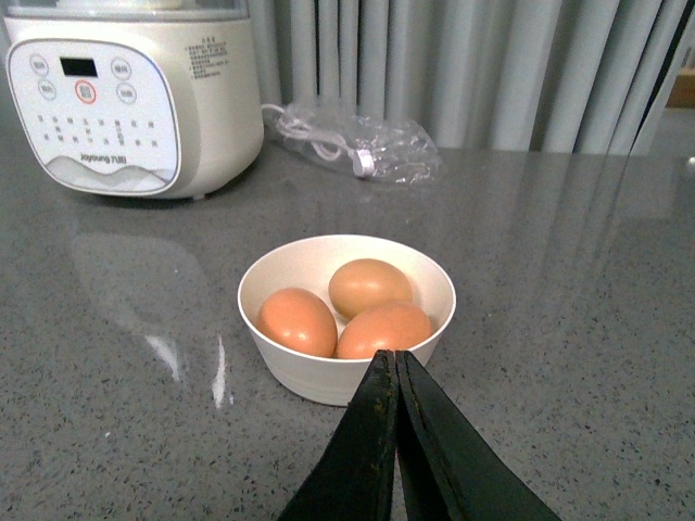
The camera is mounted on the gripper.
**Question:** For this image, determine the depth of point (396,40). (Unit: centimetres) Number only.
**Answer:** 56.9

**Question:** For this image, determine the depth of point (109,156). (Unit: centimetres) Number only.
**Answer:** 38.8

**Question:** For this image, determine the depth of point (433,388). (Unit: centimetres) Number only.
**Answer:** 8.4

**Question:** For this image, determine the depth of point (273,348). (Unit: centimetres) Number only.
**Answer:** 20.1

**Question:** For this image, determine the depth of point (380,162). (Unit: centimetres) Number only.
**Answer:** 50.3

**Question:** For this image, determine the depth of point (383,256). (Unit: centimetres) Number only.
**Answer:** 28.1

